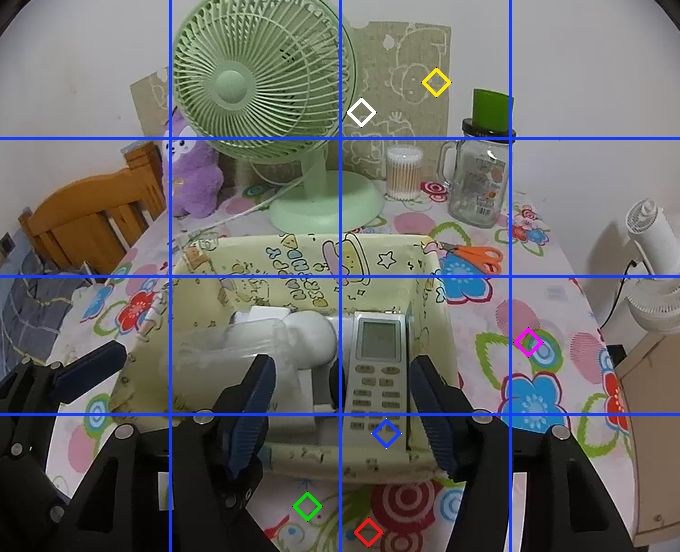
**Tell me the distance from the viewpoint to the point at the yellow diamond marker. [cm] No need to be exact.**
The point at the yellow diamond marker sits about 35cm away.

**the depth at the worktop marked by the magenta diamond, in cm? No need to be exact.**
I'd estimate 23cm.

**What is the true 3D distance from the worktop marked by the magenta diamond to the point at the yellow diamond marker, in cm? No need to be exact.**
Approximately 39cm.

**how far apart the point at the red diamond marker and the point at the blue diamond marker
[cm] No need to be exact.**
approx 8cm

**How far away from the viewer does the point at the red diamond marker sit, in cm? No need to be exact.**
13cm or so.

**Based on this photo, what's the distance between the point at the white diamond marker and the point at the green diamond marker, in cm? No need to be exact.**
Somewhere around 51cm.

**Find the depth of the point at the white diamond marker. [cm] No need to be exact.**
Its depth is about 41cm.

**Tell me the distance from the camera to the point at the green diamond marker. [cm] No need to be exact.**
It's 15cm away.

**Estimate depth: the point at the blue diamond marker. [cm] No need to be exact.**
Close to 17cm.

